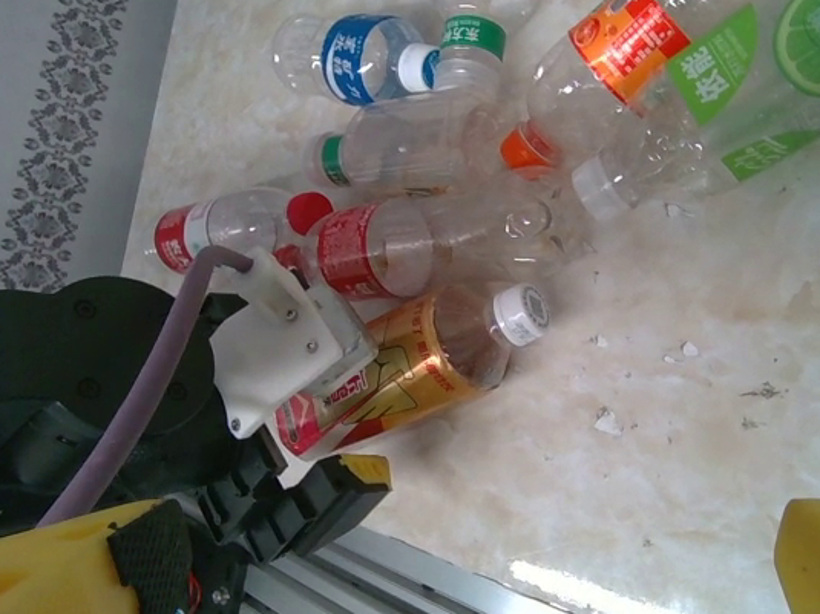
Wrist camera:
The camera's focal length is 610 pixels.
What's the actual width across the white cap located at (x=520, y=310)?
2.7 cm
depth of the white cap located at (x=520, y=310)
30.4 cm
